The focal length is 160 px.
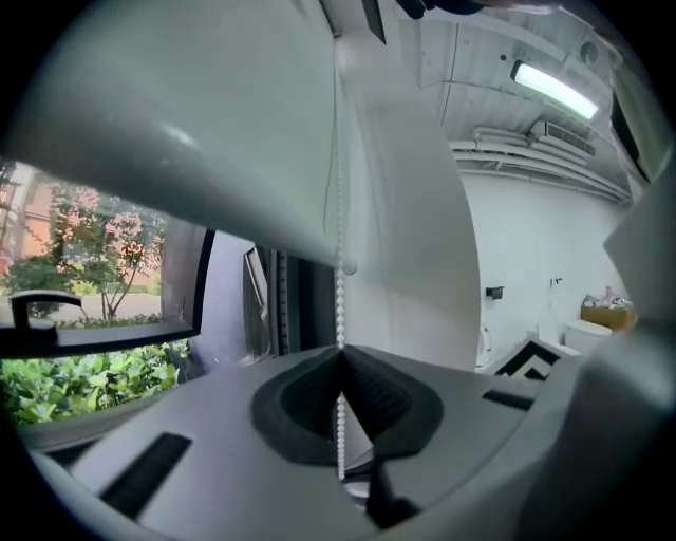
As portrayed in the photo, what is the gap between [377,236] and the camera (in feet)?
0.803

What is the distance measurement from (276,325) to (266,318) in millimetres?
44

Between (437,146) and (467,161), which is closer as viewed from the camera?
(437,146)

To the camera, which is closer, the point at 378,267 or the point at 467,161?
the point at 378,267

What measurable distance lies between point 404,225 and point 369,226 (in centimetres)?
5.5

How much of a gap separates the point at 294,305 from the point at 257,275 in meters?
0.083

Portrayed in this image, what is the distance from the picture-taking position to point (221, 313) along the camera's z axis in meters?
0.278

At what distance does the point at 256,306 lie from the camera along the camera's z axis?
0.241 m

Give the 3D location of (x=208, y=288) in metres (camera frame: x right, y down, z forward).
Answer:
(-0.283, 0.044, 0.289)

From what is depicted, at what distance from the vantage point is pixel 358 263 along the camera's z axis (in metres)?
0.250

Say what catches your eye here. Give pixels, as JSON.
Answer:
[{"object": "window", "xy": [99, 364]}]

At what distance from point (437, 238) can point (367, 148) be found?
0.213 meters

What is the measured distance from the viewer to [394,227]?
238 mm

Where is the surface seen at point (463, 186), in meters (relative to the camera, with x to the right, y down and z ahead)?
(0.204, -0.135, 0.206)

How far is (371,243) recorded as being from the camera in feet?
0.809

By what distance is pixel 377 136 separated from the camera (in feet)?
0.844

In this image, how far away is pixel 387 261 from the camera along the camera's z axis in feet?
0.779

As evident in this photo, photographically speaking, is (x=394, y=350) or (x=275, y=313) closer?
(x=275, y=313)
